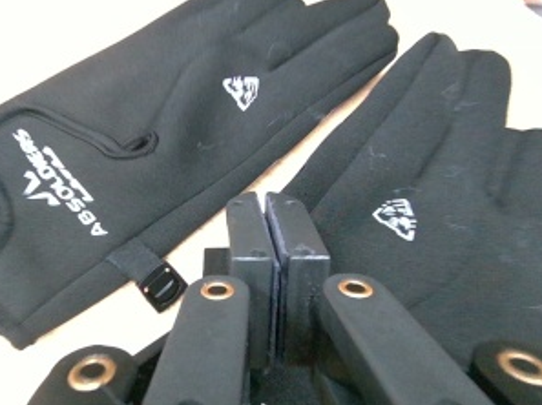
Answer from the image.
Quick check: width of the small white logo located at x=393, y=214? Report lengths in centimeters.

1.2

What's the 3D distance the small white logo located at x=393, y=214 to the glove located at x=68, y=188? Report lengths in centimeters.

11.1

